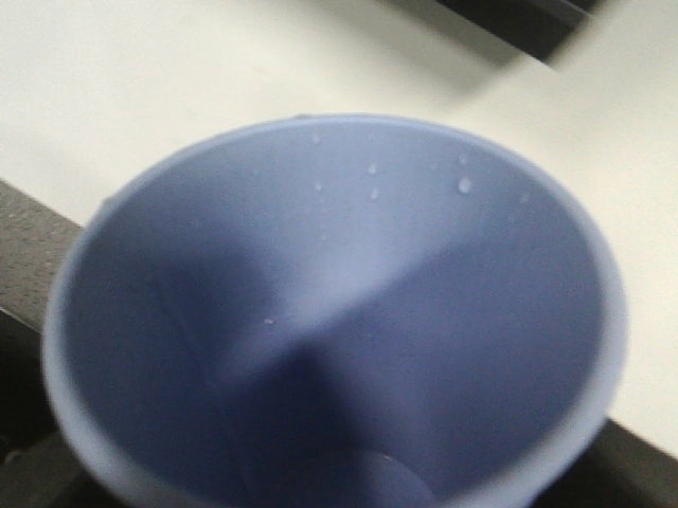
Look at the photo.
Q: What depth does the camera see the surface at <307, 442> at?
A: Approx. 154 mm.
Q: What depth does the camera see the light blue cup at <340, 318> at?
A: Approx. 134 mm.
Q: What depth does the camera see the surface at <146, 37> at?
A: Approx. 337 mm.
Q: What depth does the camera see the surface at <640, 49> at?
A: Approx. 265 mm.
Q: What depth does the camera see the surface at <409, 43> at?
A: Approx. 297 mm.
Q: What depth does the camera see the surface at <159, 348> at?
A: Approx. 101 mm.
